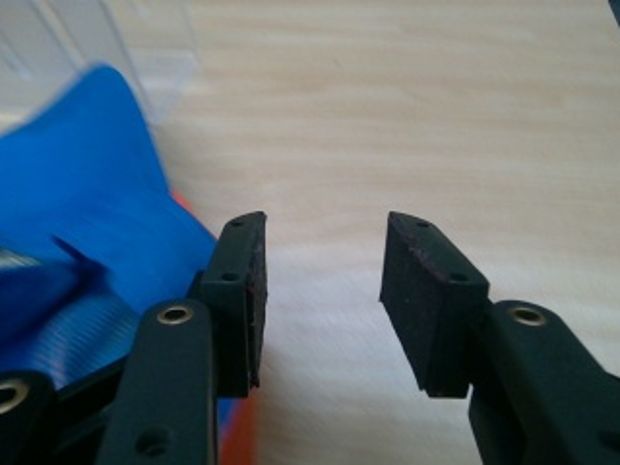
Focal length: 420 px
Between point (423, 140) and point (107, 177), the greater distance from the camera belongs to point (423, 140).
Measured in 3D, the distance from point (181, 64) to point (22, 303) is 170 mm.
The 3D distance between point (107, 177) and point (491, 392) comes to 161 mm.
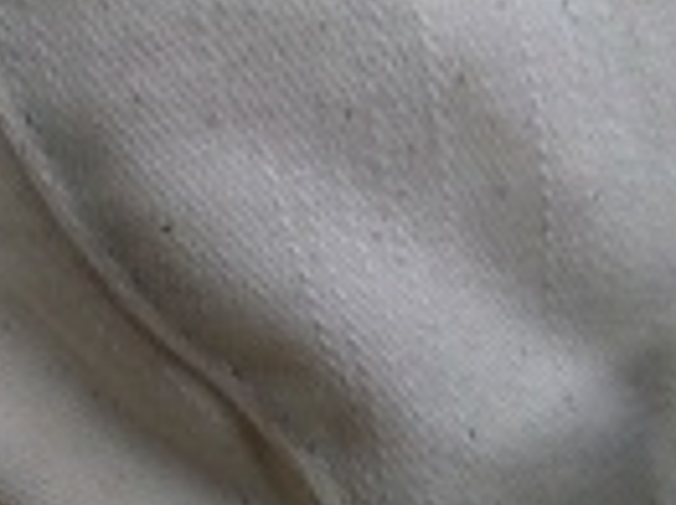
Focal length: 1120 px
Measured in 3D, the distance from point (64, 296) to point (394, 456) is 30 mm.
The 3D distance between point (245, 414) and point (374, 476) comes to 12 mm.
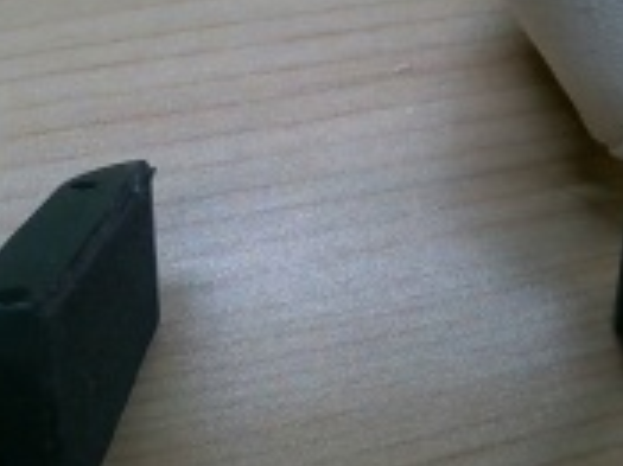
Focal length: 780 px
Measured in 3D, the distance from point (503, 460) to point (436, 101) is 56 mm.
The 3D distance between point (496, 336) and point (190, 385) comes to 44 mm.
